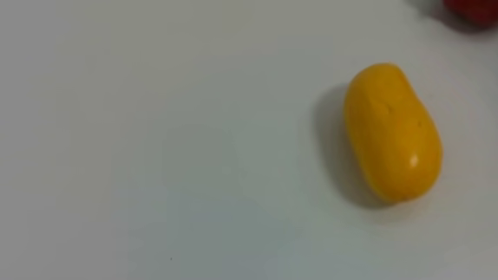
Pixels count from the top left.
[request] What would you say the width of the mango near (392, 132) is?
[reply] about 59 millimeters
